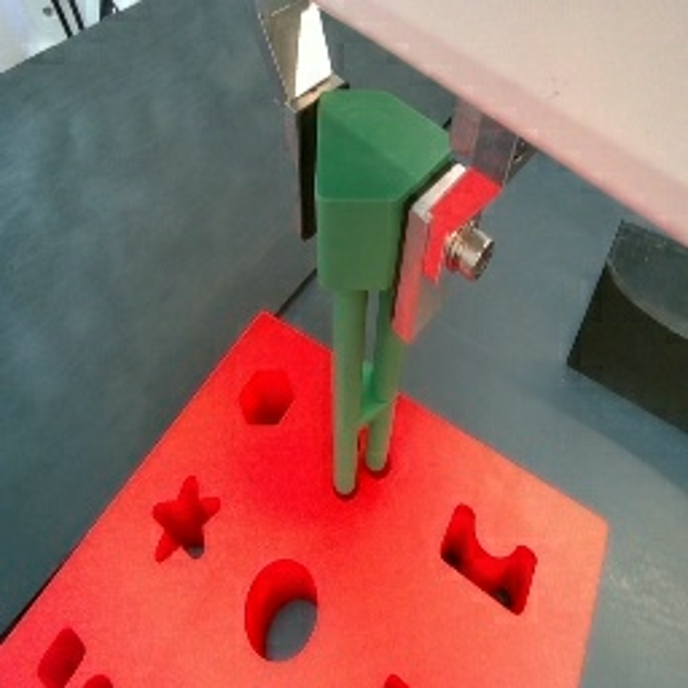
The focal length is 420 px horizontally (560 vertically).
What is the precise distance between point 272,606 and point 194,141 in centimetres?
26.1

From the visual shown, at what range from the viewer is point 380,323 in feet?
0.541

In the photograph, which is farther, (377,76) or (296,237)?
(377,76)

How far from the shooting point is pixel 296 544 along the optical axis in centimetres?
21.5

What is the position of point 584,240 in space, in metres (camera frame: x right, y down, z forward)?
(0.230, -0.074, 0.386)

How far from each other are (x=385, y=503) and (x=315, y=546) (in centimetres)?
4.0

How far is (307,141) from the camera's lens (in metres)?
0.137

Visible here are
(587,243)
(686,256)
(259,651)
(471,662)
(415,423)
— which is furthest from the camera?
(587,243)

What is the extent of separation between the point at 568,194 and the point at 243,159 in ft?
1.054

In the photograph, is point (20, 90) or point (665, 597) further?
point (20, 90)

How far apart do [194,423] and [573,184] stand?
408mm

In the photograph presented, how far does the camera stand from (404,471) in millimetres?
231

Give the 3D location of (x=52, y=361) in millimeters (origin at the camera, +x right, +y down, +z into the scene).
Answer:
(-184, 7, 270)

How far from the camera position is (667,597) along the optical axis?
235 mm

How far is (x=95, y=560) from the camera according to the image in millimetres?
219

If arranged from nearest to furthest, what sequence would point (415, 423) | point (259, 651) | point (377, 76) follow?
point (259, 651) < point (415, 423) < point (377, 76)

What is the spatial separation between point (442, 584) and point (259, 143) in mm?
294

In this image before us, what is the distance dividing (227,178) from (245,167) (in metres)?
0.019

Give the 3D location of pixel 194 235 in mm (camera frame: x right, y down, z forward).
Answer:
(-109, -65, 326)

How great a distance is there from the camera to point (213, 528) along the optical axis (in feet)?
0.732

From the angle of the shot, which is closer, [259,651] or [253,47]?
[259,651]

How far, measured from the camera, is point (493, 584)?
22.5 cm

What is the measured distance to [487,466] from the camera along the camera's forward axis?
229 mm
